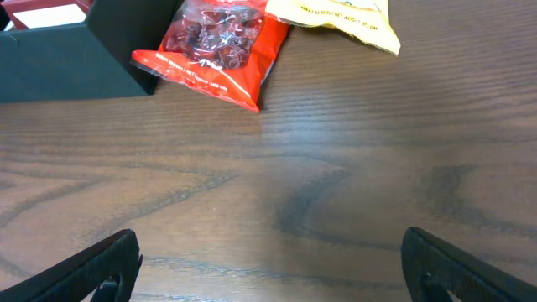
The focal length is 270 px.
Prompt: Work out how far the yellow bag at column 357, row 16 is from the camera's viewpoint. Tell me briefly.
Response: The yellow bag sits about 20.9 centimetres away.

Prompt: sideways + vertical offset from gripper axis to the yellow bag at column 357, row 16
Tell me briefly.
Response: Shift 6.9 centimetres to the right and 7.8 centimetres up.

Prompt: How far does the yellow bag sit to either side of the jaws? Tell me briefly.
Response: It comes to 6.9 centimetres to the right.

